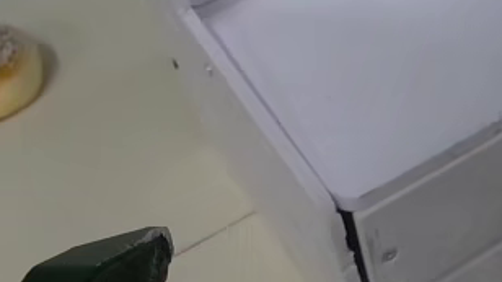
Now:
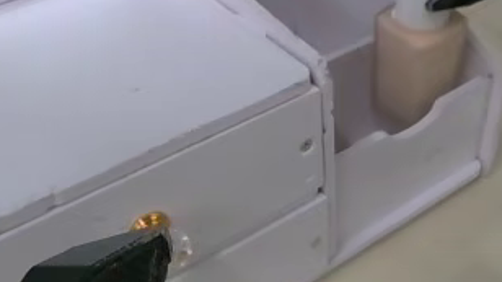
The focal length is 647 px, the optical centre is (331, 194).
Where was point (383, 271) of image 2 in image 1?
out of view
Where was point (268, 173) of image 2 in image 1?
out of view
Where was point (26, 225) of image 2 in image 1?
[476, 150]
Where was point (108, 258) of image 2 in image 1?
on the gripper
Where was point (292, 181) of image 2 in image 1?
out of view
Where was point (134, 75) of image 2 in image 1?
out of view
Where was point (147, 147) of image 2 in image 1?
out of view
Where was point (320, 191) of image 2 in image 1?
out of view
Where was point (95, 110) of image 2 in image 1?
out of view
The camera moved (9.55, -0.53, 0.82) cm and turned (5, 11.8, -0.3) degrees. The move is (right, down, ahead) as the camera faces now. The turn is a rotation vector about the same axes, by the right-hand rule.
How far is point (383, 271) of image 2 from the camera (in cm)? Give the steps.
In image 1: out of view, so can't triangulate
Depth by eye ≈ 32.4 cm
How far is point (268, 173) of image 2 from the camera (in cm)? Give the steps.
In image 1: out of view, so can't triangulate
Depth by eye ≈ 24.7 cm
